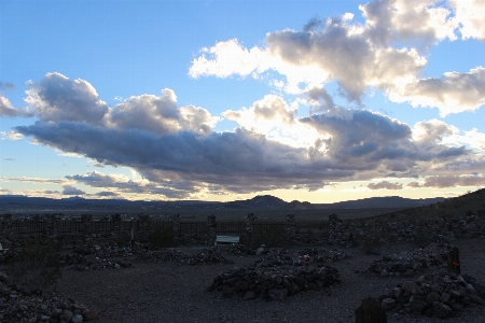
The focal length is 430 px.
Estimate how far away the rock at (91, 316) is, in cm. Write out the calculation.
Opposite edges: (82, 315), (98, 315)
Real size ≈ 38.8 cm
Size in the image = 98 − 82 = 16 px
Depth = focal length × real size / size in the image = 430 × 38.8 / 16 = 1042.8 cm
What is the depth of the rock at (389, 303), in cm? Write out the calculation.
Opposite edges: (381, 303), (395, 303)
Real size ≈ 35.1 cm
Size in the image = 395 − 381 = 14 px
Depth = focal length × real size / size in the image = 430 × 35.1 / 14 = 1078.1 cm
